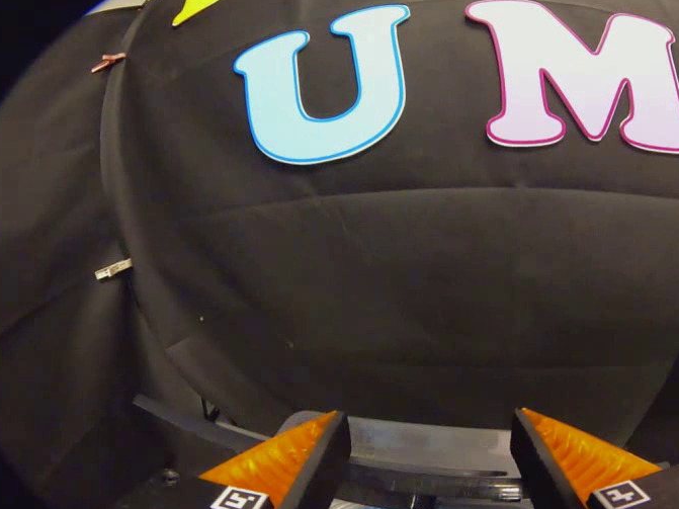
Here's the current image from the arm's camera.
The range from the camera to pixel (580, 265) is 40.7 cm.
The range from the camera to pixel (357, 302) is 58.1 cm.
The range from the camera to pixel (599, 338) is 42.4 cm.
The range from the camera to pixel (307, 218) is 55.7 cm.
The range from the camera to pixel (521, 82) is 35.8 cm.
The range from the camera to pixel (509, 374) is 52.1 cm.
